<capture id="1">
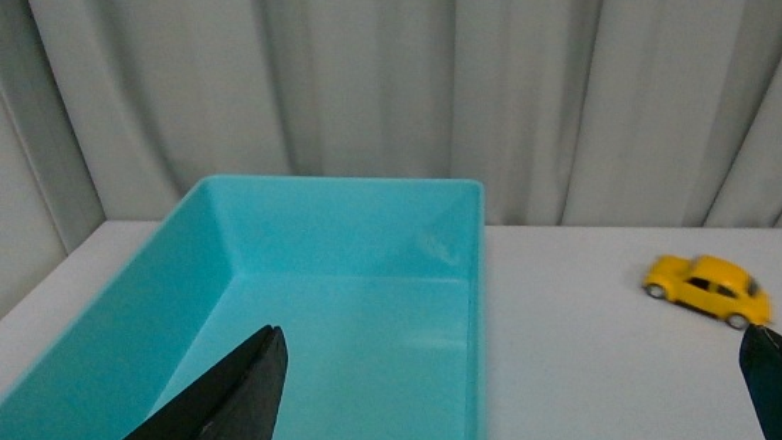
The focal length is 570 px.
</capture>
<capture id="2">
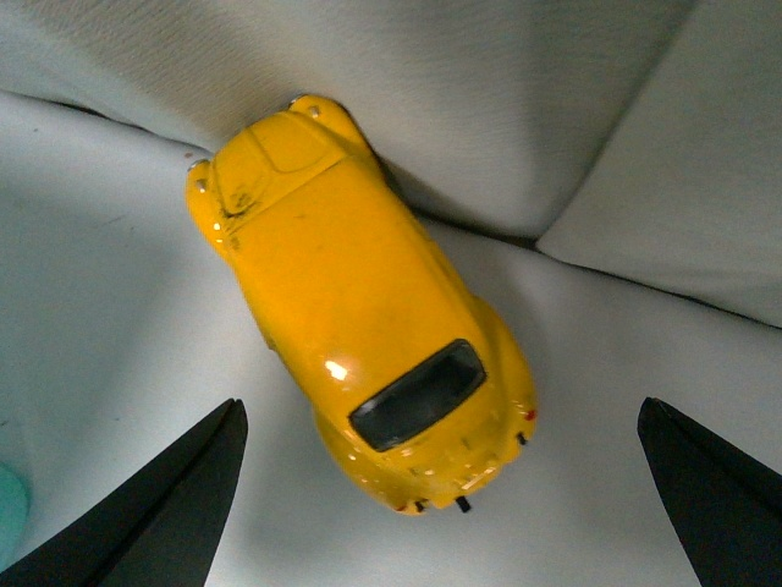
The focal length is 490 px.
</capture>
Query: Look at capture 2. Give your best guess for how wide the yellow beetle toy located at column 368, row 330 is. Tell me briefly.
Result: Maybe 3.8 cm.
